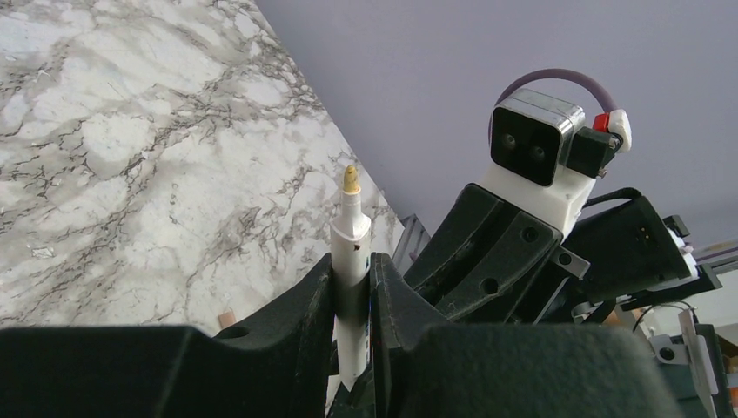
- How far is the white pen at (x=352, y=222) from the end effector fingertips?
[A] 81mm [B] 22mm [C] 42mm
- C
